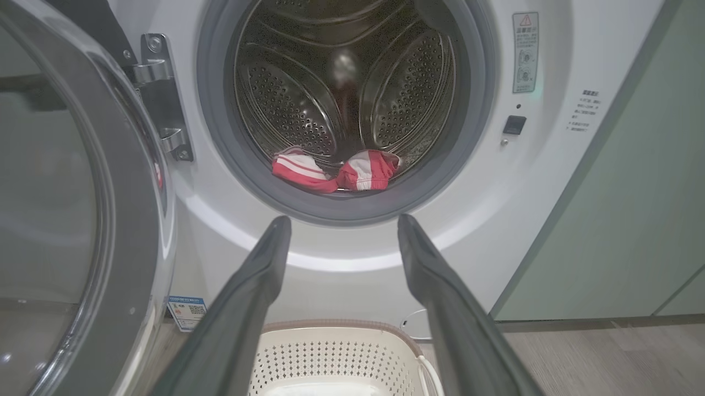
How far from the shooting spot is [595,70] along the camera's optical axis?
283 mm

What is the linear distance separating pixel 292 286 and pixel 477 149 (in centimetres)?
36.0

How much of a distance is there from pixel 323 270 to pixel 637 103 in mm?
486

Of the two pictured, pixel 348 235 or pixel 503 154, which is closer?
pixel 503 154

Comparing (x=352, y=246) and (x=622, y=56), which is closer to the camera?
(x=622, y=56)

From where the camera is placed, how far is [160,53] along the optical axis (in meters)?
0.278

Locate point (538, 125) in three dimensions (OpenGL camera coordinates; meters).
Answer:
(0.231, 0.104, -0.331)

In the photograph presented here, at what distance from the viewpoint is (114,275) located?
23.1 cm

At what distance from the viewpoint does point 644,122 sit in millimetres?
334

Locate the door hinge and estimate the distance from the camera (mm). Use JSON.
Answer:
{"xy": [159, 98], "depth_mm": 300}

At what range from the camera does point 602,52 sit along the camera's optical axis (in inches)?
10.74

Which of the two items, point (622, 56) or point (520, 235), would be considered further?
point (520, 235)

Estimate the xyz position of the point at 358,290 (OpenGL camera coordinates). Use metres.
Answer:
(0.010, -0.144, -0.477)

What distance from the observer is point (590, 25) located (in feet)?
0.850

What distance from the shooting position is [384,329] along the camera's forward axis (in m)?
0.466

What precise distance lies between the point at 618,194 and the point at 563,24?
0.945 ft

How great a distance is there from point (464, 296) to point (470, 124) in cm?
31.8

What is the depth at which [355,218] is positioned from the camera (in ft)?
1.360
